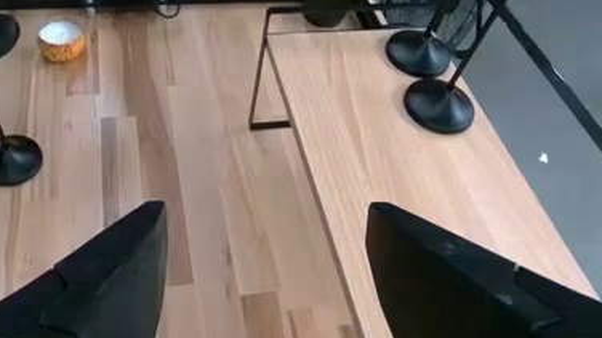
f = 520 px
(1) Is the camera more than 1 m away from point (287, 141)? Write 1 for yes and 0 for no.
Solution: 0
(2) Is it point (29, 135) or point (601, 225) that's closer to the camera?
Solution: point (29, 135)
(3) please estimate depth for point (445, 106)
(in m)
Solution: 0.519 m
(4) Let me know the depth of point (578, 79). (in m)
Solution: 2.296 m
